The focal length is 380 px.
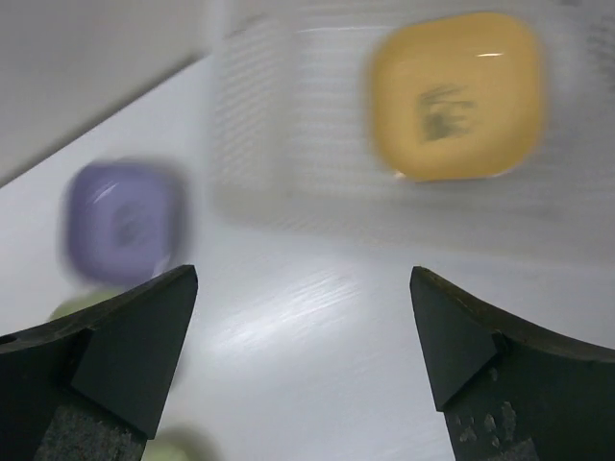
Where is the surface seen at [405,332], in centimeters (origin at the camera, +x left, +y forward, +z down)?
(-9.0, 37.9, 10.6)

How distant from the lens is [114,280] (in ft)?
1.508

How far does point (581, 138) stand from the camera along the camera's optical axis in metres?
0.341

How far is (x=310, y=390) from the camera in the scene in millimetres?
403

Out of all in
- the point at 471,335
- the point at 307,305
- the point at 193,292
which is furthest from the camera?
the point at 307,305

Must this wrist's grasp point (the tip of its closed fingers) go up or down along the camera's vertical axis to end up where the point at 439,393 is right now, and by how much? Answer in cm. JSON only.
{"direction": "down", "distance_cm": 3.1}

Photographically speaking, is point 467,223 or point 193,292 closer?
point 193,292

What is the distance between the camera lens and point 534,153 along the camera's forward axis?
35.4cm

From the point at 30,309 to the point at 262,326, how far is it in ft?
1.148

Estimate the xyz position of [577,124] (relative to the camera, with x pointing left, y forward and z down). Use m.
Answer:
(-0.240, 0.342, -0.095)

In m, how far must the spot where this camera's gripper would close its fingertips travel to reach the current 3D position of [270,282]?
0.279

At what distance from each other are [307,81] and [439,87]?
0.142 m

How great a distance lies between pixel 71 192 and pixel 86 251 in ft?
0.252

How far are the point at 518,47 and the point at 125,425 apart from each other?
1.281 ft

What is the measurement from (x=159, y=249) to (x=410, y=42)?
0.365m

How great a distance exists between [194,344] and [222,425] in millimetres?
98

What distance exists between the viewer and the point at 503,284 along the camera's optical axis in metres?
0.357

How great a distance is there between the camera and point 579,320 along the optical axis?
0.338 m

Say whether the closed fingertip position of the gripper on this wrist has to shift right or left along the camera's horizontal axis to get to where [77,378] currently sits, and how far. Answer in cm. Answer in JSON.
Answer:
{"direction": "left", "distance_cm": 4.3}

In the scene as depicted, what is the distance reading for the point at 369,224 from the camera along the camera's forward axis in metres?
0.394

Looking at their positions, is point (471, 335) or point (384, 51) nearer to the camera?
point (471, 335)

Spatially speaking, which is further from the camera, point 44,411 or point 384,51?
point 384,51

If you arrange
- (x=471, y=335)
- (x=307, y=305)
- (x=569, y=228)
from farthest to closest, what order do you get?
1. (x=307, y=305)
2. (x=569, y=228)
3. (x=471, y=335)

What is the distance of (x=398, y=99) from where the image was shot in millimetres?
367

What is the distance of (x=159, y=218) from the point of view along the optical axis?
1.528 feet

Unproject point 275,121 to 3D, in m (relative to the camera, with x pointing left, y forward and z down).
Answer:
(0.046, 0.429, -0.121)

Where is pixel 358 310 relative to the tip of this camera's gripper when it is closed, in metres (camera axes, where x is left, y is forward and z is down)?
(-0.050, 0.244, 0.067)
